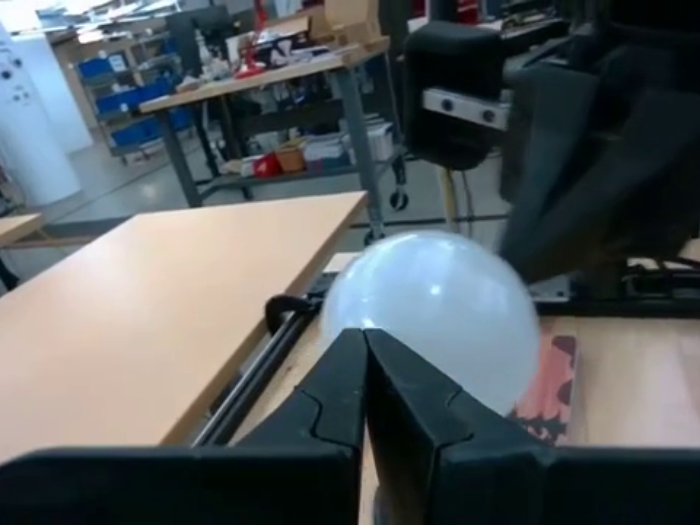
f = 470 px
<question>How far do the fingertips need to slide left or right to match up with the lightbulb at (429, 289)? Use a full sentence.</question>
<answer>Laterally, the lightbulb at (429, 289) lies away from the gripper tips by 2.0 centimeters to the right.</answer>
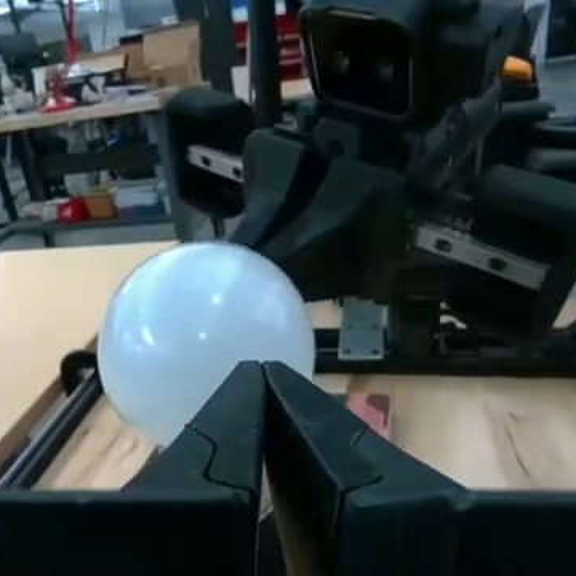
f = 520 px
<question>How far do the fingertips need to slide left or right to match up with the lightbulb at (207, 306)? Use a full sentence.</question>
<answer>Laterally, the lightbulb at (207, 306) lies away from the gripper tips by 1.2 centimeters to the left.</answer>
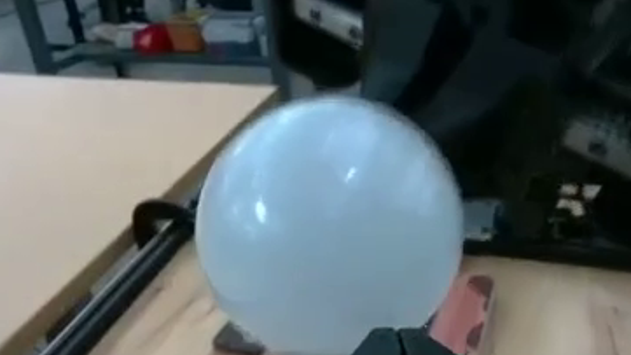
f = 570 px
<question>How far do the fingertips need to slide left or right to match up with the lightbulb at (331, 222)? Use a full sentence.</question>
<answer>Laterally, the lightbulb at (331, 222) lies away from the gripper tips by 1.3 centimeters to the left.</answer>
